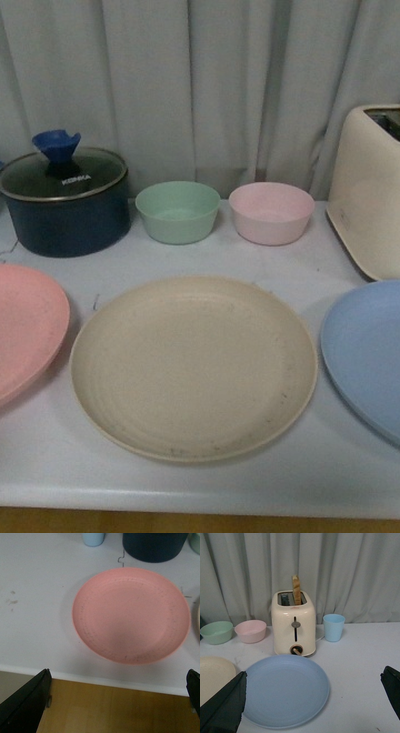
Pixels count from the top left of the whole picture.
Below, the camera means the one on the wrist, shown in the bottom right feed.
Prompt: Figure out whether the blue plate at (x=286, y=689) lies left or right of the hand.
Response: left

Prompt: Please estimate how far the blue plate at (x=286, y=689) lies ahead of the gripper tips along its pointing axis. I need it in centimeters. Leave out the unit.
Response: 21.9

